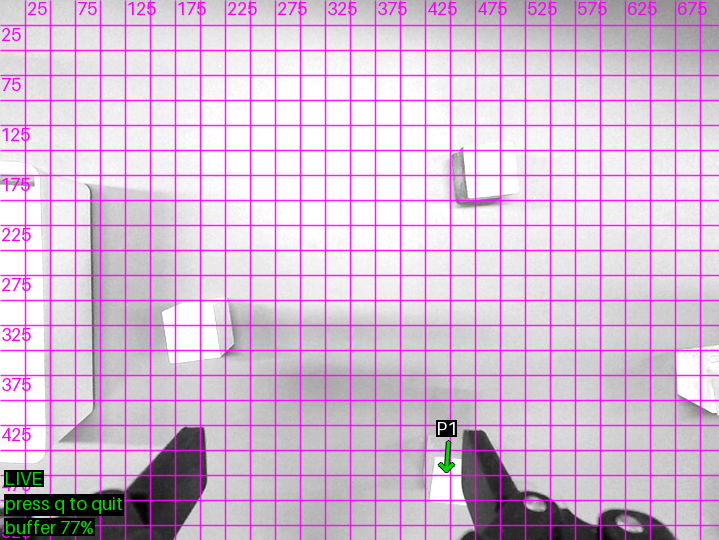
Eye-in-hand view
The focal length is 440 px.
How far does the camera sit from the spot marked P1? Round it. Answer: roughly 52 centimetres
